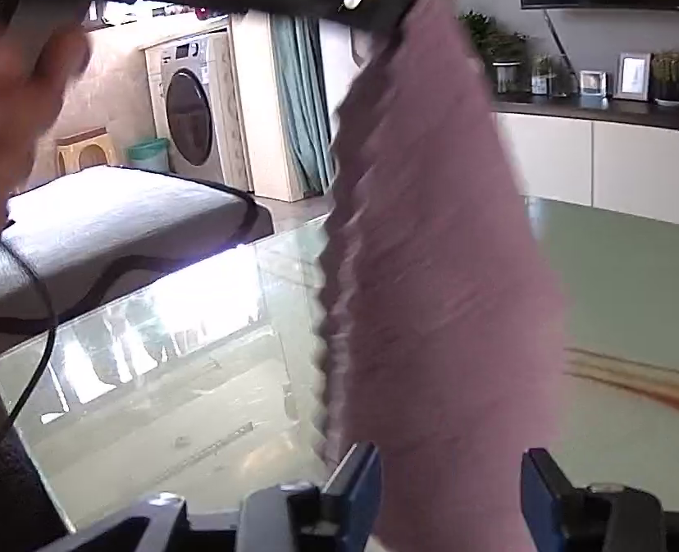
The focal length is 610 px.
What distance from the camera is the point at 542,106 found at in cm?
193.6

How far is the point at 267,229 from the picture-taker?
50.35 inches

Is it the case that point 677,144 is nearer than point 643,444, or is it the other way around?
point 643,444

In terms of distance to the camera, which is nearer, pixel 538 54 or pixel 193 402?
pixel 193 402

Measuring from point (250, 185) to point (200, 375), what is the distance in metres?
2.663

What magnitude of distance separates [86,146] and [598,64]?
276.9 centimetres

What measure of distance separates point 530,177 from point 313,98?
1.049 meters

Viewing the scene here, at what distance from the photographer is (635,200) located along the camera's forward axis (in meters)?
1.745

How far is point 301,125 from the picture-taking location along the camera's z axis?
2659 millimetres

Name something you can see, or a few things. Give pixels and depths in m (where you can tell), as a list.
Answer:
- grey sofa [116,221]: 1.163 m
- small purple towel [436,270]

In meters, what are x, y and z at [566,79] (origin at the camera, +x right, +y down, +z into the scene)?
(0.838, -0.767, 2.124)

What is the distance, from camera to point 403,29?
0.177 meters

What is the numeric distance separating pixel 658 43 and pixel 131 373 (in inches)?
79.47

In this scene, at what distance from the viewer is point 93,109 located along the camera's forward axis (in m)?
3.598

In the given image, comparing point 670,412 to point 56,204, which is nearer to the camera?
point 670,412

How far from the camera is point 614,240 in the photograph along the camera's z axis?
609 mm

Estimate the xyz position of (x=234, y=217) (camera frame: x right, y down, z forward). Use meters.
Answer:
(-0.212, -0.118, 1.212)

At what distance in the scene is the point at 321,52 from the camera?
250.6cm
